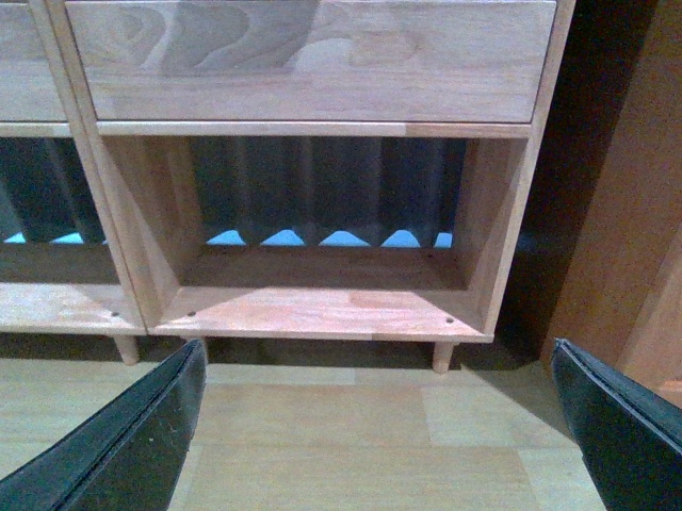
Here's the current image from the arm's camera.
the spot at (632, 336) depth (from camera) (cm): 57.3
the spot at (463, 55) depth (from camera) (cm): 46.9
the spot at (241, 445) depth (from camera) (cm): 67.6
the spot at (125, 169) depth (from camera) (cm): 59.4
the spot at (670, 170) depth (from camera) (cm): 48.3
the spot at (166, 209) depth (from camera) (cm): 74.9
